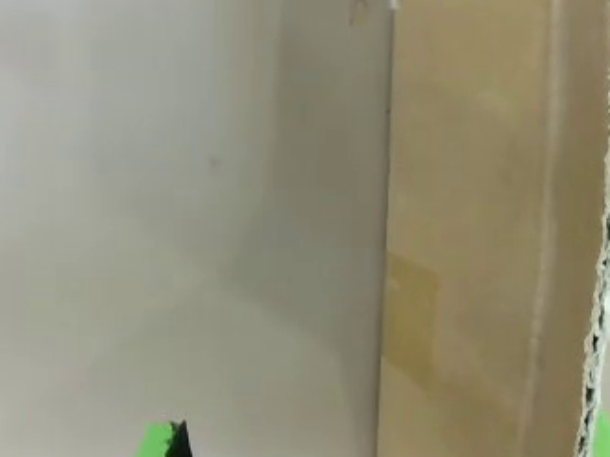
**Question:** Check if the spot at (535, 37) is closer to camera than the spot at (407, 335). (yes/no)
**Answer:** Yes

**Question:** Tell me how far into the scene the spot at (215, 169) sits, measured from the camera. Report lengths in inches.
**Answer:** 9.9

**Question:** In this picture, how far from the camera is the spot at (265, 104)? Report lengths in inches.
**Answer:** 10.0

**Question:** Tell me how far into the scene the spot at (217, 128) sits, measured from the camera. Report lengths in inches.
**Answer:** 9.8

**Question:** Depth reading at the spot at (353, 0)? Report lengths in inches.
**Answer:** 10.2

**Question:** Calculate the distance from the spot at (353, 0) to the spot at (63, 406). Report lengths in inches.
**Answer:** 7.8

